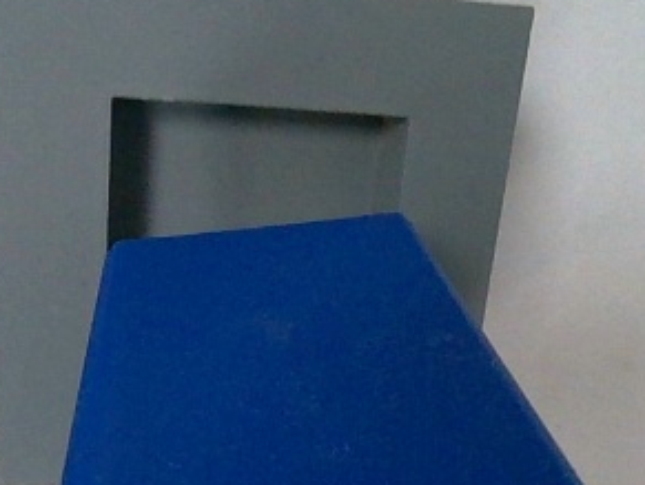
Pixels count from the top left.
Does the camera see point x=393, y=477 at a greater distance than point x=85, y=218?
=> No
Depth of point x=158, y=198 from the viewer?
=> 6.3in
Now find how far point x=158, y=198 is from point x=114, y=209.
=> 0.4in
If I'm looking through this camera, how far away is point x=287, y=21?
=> 5.8in
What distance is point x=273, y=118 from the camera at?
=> 6.4in
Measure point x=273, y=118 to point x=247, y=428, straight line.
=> 3.7in
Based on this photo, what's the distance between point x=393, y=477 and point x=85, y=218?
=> 3.5in
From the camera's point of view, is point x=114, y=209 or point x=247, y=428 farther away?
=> Point x=114, y=209
